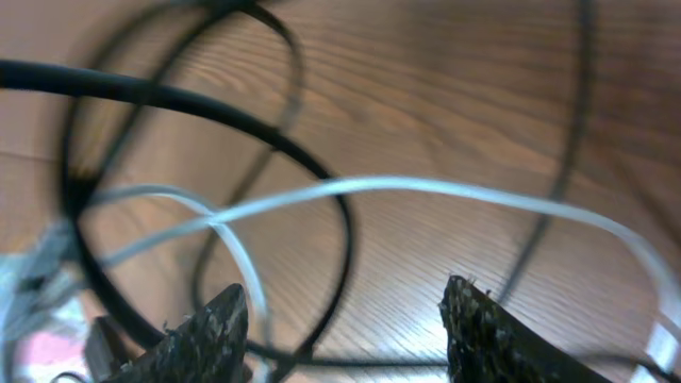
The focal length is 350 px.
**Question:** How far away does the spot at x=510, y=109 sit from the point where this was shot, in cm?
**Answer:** about 21.2 cm

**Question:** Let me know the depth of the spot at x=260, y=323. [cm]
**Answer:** about 31.1 cm

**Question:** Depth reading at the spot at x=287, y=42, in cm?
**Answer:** about 36.7 cm

